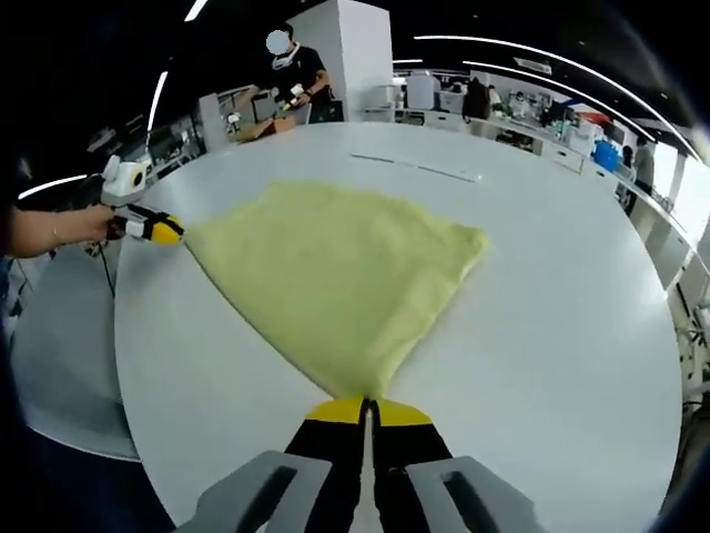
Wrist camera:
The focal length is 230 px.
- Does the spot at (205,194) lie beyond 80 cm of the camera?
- no
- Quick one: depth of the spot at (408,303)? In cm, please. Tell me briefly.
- Estimated at 17.0 cm.
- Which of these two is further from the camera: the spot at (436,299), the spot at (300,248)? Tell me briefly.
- It would be the spot at (300,248).
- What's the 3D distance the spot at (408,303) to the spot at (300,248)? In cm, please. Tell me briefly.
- Around 13.1 cm.
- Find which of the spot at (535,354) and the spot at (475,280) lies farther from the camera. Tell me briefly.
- It's the spot at (475,280).
